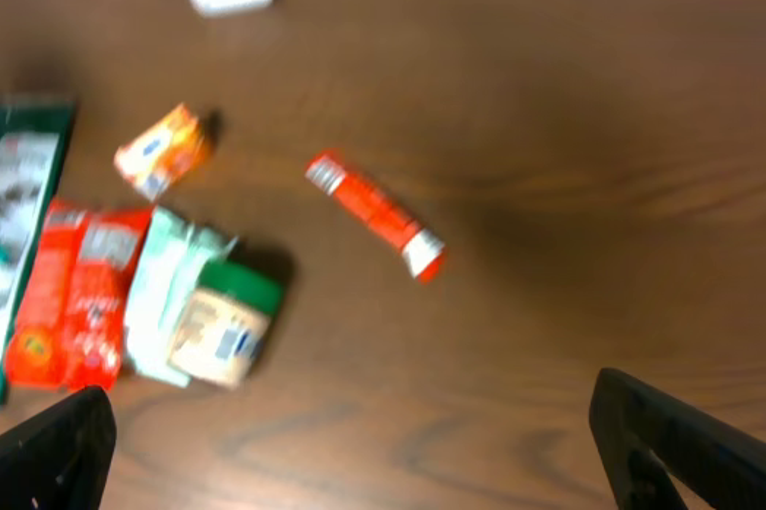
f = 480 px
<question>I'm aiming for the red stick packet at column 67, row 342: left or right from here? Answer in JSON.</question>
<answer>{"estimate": "left"}</answer>
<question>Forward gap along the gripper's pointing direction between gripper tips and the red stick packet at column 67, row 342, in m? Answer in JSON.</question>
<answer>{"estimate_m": 0.236}</answer>
